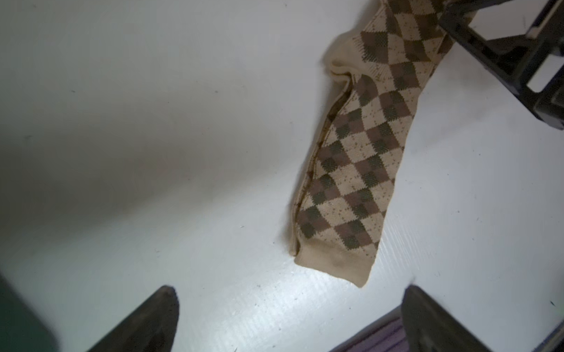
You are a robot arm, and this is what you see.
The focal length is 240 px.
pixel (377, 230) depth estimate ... 21cm.
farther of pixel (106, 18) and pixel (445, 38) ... Pixel (445, 38).
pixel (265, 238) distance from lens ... 20cm.
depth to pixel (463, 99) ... 24cm.
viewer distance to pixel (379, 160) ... 21cm.
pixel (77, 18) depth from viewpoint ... 17cm.
